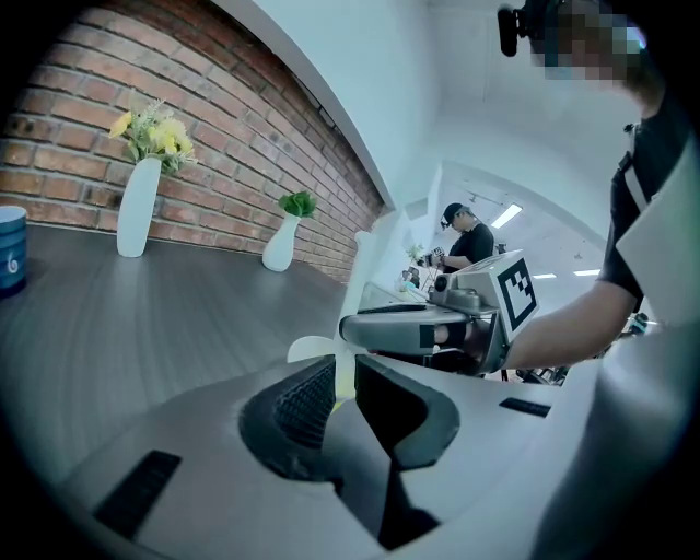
How far is the spot at pixel (485, 335) away from the spot at pixel (347, 412) in centimeters? Leave out the unit.
18

What distance is the spot at pixel (476, 209) from the camera at in centimeters? Leave out the unit.
300

What is the depth value of the spot at pixel (347, 412) in centimeters? Leave out the unit.
17

What is the depth separation between the spot at pixel (257, 221) and the spot at pixel (315, 183), the farther of the two in centimeters? Leave out the unit.
15

From the camera, how far is the spot at pixel (431, 196) in centimeters? Leave out the unit.
137

The spot at pixel (331, 198) and the spot at pixel (485, 335): which of them is farther from the lens?
spot at pixel (331, 198)

What's the as-the-crow-flies distance from the spot at pixel (431, 196) to the spot at pixel (257, 221) in centimeters? Leave out the unit.
148

